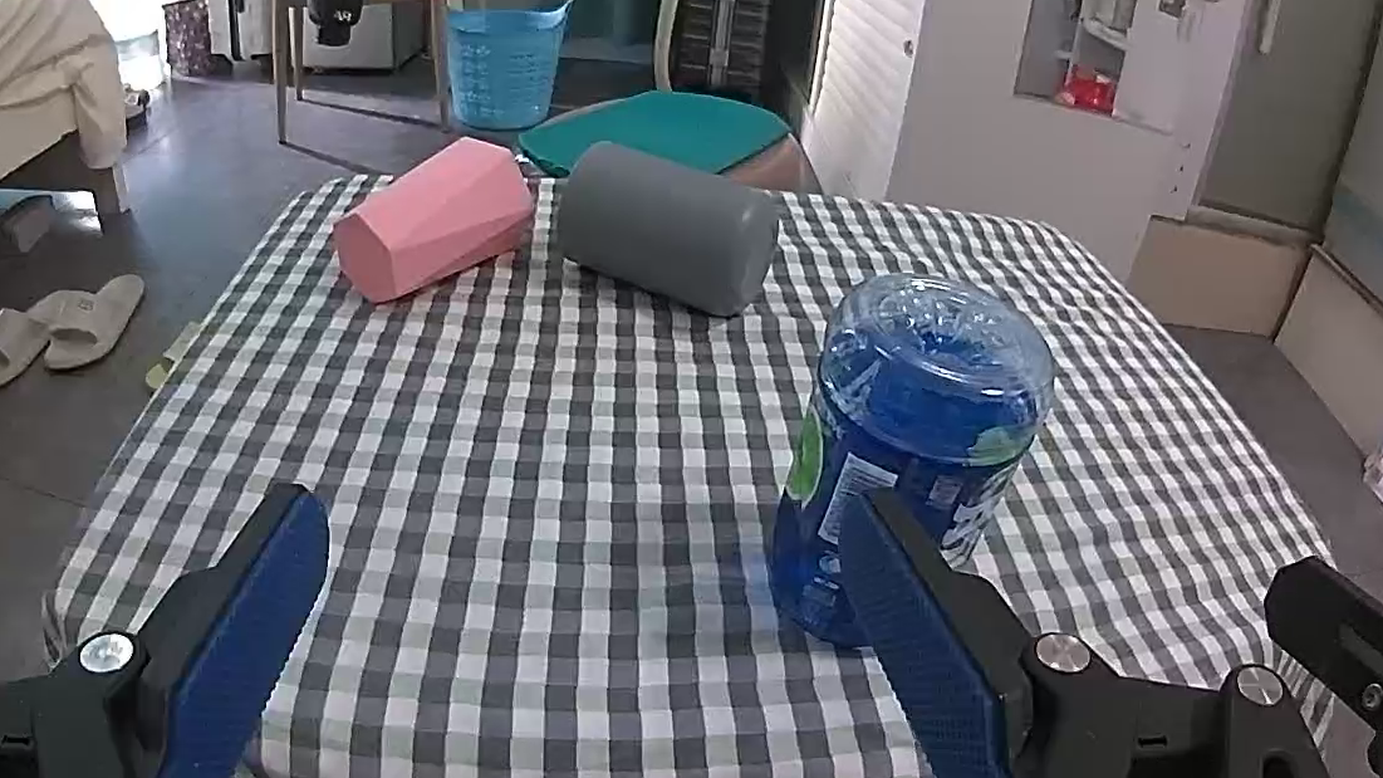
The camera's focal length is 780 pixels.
**Question:** How much does the pink block measure along its longest side? Tell me briefly.
**Answer:** Maybe 10.9 cm.

**Question:** teleop here, will the pink block fit between the pads at 7.9 cm open? (yes/no)
**Answer:** Yes

**Question:** How distant is the grey cylinder at pixel (648, 221) from the pink block at pixel (460, 205)? Tell me briefly.
**Answer:** Close to 9.8 cm.

